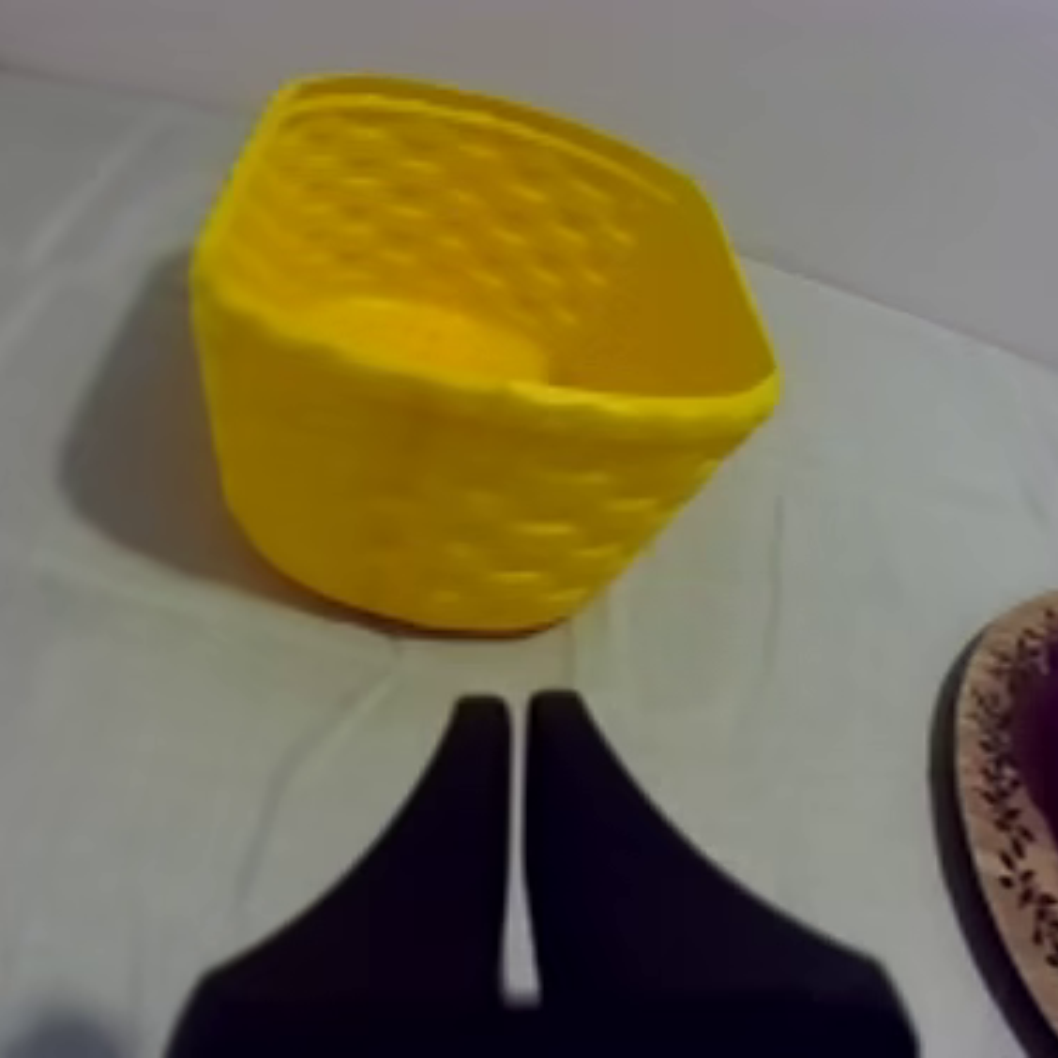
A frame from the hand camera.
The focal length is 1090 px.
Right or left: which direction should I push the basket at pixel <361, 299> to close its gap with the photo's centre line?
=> right
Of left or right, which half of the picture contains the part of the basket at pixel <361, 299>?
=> left
